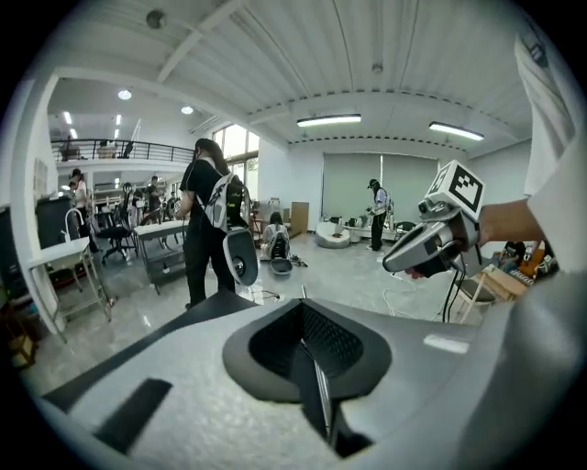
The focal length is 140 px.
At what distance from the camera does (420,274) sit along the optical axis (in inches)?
7.16

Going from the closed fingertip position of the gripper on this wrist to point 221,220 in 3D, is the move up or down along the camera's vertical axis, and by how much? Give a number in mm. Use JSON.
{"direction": "up", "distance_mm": 132}

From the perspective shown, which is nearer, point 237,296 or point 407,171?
point 237,296

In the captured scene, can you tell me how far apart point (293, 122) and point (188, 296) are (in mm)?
3885

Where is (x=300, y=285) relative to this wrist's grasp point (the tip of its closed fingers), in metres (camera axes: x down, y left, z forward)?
(0.644, -0.028, 1.628)

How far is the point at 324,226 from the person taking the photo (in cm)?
371.3

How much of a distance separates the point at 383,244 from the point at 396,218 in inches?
38.57

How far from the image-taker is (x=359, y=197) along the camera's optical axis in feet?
13.24

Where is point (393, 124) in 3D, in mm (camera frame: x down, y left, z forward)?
(-2437, -2167, 2278)

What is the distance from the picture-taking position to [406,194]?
11.254 feet

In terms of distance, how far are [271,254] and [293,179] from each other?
3097 mm

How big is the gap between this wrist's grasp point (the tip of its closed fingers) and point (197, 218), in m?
1.15

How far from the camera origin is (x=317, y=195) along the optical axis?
435.2 cm

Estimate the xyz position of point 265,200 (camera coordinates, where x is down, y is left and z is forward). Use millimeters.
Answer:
(-1134, 1140, 4798)

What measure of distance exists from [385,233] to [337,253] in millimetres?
1881

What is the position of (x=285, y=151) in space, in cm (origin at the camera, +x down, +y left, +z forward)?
(-263.9, 39.1, 417.1)

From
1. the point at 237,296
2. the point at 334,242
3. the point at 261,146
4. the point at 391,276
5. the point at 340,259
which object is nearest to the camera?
the point at 237,296

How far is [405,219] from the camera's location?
11.826ft

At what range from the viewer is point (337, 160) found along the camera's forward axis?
3998mm

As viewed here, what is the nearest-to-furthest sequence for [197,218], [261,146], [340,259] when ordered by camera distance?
[197,218]
[340,259]
[261,146]

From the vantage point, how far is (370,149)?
3.41 m

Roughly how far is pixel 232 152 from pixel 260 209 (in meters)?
3.23

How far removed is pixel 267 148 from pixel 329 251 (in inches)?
162.23

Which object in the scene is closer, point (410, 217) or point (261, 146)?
point (410, 217)

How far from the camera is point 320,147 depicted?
12.825 feet

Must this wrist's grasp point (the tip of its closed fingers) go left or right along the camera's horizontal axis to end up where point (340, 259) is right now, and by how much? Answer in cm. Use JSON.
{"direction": "right", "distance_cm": 82.7}

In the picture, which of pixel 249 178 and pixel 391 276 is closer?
pixel 391 276
